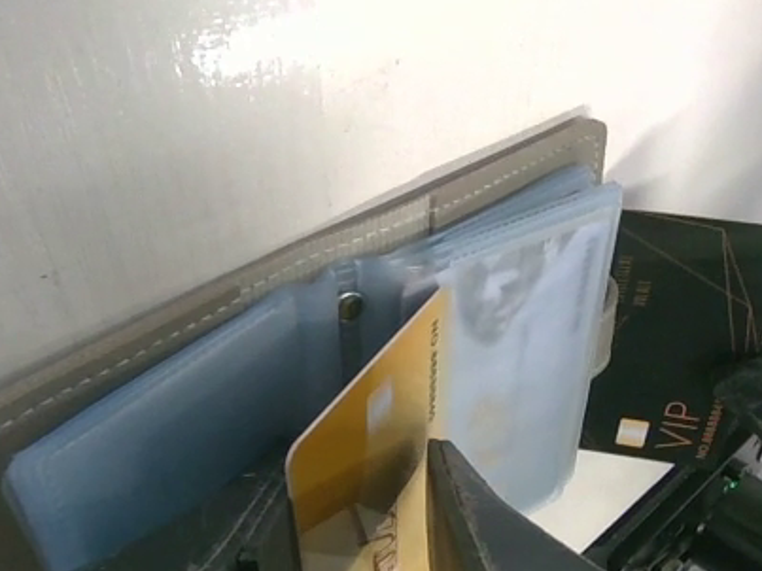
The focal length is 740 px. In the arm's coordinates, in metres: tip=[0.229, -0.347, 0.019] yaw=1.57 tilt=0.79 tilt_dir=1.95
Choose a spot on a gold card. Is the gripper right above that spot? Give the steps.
Gold card: pixel (356, 467)
Spot straight below the gripper: (365, 446)
Error right in the image ≈ -0.012 m
Error up in the image ≈ 0.009 m (measured in the arm's xy plane; from this camera angle, the point appears below the landing spot)
Image right, in the arm's axes = (cos(yaw), sin(yaw)) = (cos(1.57), sin(1.57)) = (0.001, 1.000)
Image up, in the arm's axes = (-sin(yaw), cos(yaw)) = (-1.000, 0.001)
Move = error right × image right + error up × image up = -0.012 × (0.001, 1.000) + 0.009 × (-1.000, 0.001) = (-0.009, -0.012) m
Target = tip + move = (0.229, -0.347) + (-0.009, -0.012) = (0.220, -0.359) m
Distance to move = √((-0.009)² + (-0.012)²) = 0.015 m
Lined up (within 0.02 m)? 0.015 < 0.02, so yes
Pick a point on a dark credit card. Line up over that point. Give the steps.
Dark credit card: pixel (702, 278)
Spot straight below the gripper: (365, 446)
Error right in the image ≈ 0.101 m
Error up in the image ≈ 0.008 m
Image right, in the arm's axes = (cos(yaw), sin(yaw)) = (cos(1.57), sin(1.57)) = (0.001, 1.000)
Image up, in the arm's axes = (-sin(yaw), cos(yaw)) = (-1.000, 0.001)
Move = error right × image right + error up × image up = 0.101 × (0.001, 1.000) + 0.008 × (-1.000, 0.001) = (-0.008, 0.101) m
Target = tip + move = (0.229, -0.347) + (-0.008, 0.101) = (0.221, -0.246) m
Distance to move = √((-0.008)² + 0.101²) = 0.101 m
Lined up before the move (within 0.02 m)? 0.101 ≥ 0.02, so no
